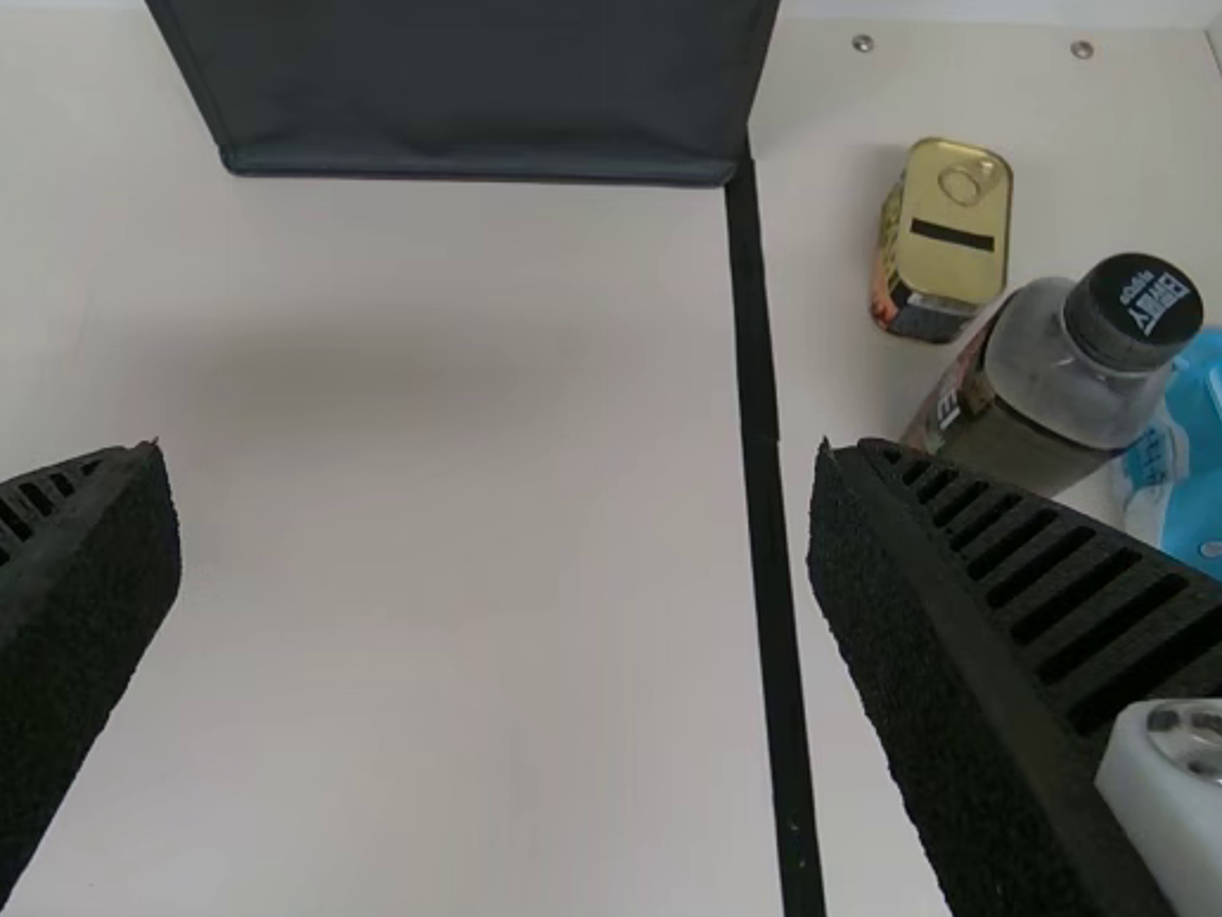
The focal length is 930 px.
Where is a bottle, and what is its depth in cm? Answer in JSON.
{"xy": [1050, 392], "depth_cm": 34.5}
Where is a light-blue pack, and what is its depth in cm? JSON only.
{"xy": [1213, 486], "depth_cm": 41.5}
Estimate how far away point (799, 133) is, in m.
0.56
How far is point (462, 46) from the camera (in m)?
0.46
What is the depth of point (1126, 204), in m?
0.55
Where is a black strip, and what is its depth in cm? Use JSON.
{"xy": [804, 901], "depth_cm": 38.8}
